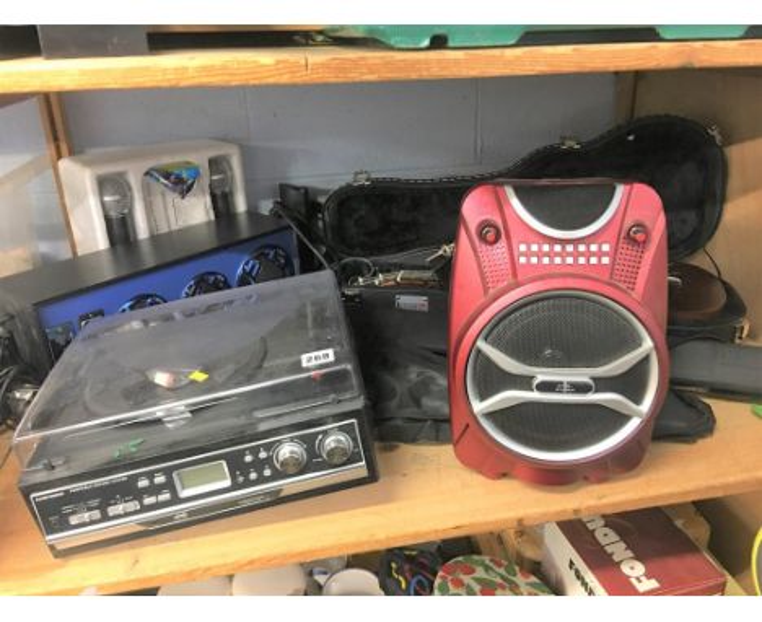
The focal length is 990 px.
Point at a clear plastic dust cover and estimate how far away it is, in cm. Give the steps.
Location: (191, 375)
Edges: (18, 430), (344, 329)
Apparent size = sqrt((344 - 18)**2 + (430 - 329)**2) = 341 px
Actual size ~ 36.7 cm
Distance = focal length * actual size / apparent size = 990 * 36.7 / 341 = 106.5 cm
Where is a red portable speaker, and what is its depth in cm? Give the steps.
Location: (557, 329)
Edges: (544, 482), (570, 183)
Apparent size = sqrt((570 - 544)**2 + (482 - 183)**2) = 300 px
Actual size ~ 30.9 cm
Distance = focal length * actual size / apparent size = 990 * 30.9 / 300 = 102.0 cm
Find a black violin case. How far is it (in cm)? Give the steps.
Location: (419, 253)
Edges: (344, 295), (722, 210)
Apparent size = sqrt((722 - 344)**2 + (295 - 210)**2) = 387 px
Actual size ~ 53.5 cm
Distance = focal length * actual size / apparent size = 990 * 53.5 / 387 = 136.9 cm
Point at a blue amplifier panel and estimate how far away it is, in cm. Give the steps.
Location: (170, 285)
Edges: (39, 321), (293, 246)
Apparent size = sqrt((293 - 39)**2 + (321 - 246)**2) = 265 px
Actual size ~ 33.6 cm
Distance = focal length * actual size / apparent size = 990 * 33.6 / 265 = 125.5 cm
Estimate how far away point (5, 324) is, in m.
1.17
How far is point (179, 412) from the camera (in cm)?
103.4
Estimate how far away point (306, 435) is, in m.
1.02
